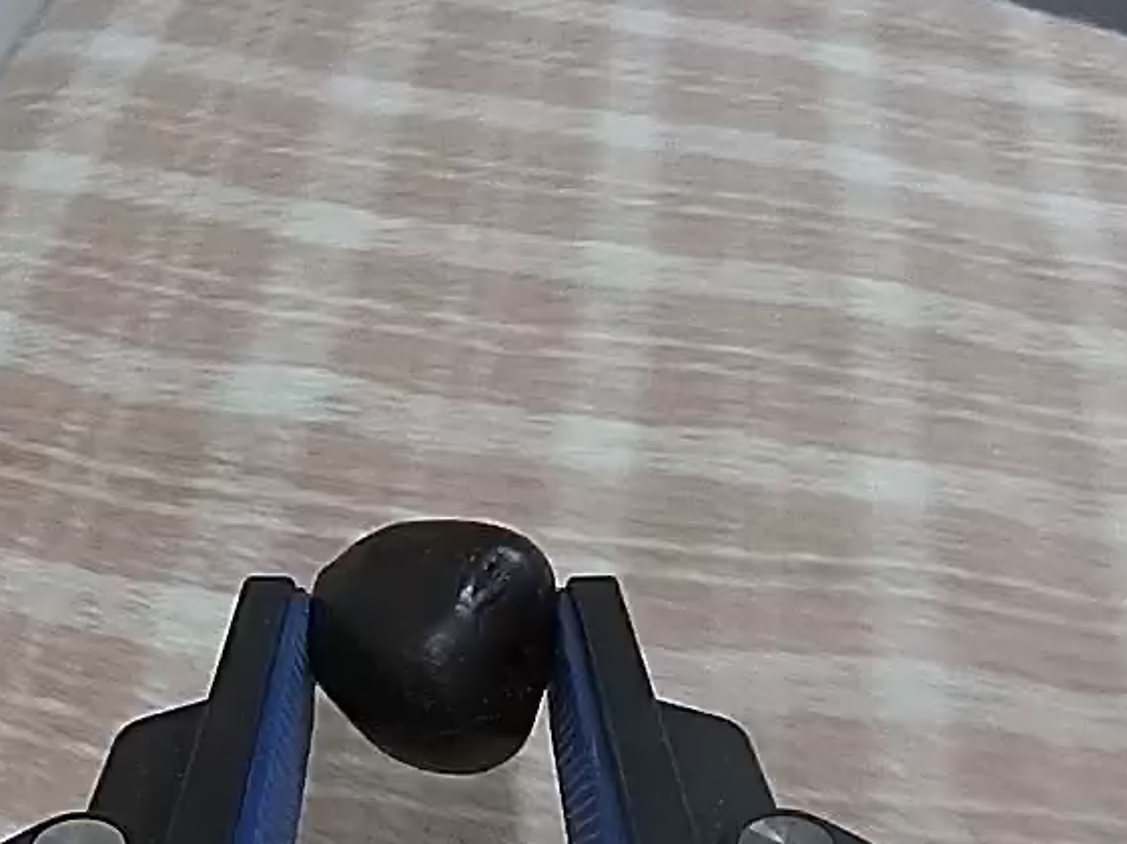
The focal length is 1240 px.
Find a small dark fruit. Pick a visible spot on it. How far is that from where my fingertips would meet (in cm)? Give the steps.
Where the fingertips would meet: pixel (431, 621), depth ≈ 13.1 cm
Small dark fruit: pixel (438, 648), depth ≈ 10.9 cm
Ahead = object depth - fingertip depth = 10.9 - 13.1 = -2.2 cm
Right of the fingertips ≈ 0.1 cm
Down from the fingertips ≈ -0.3 cm
Straight-line distance = √(ahead² + right² + down²) = √((-2.2)² + 0.1² + (-0.3)²) = 2.2 cm
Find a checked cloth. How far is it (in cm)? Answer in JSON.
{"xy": [654, 209], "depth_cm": 22.4}
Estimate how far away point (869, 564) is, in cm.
17.5
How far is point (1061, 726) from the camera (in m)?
0.158
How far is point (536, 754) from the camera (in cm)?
15.2
